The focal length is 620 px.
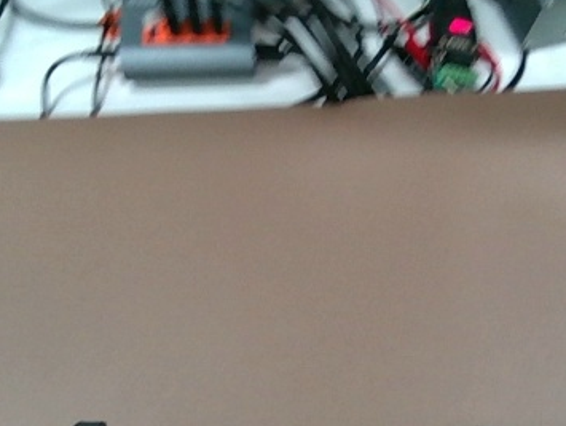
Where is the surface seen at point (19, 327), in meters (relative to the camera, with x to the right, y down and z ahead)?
(-0.156, 0.069, 0.378)

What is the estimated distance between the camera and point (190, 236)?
1.310 ft

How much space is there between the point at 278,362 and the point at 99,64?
0.259 m

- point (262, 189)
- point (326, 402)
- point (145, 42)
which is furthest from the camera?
point (145, 42)

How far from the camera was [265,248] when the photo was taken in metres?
0.396

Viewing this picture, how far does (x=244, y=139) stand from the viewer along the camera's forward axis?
42.6 centimetres

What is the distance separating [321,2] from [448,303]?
24.0 centimetres

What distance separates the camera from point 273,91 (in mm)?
461

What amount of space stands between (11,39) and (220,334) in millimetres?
281

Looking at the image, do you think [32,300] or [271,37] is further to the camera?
[271,37]

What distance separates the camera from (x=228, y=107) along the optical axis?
0.458 m

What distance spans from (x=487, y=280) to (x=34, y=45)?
0.368 m

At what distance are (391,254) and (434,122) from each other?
0.105 metres

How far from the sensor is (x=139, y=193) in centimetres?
41.1

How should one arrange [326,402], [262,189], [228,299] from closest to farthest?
[326,402] → [228,299] → [262,189]

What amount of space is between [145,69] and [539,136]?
0.924ft

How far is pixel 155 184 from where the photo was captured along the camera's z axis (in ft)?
1.358

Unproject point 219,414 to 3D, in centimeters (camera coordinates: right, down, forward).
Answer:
(-3.6, 11.6, 35.6)

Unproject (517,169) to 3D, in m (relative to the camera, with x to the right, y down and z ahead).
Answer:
(0.162, -0.030, 0.415)

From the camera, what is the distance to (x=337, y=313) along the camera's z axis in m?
0.378

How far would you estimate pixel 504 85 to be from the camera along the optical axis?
1.533ft

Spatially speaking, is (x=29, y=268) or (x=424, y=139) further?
(x=424, y=139)

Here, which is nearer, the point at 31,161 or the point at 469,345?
the point at 469,345
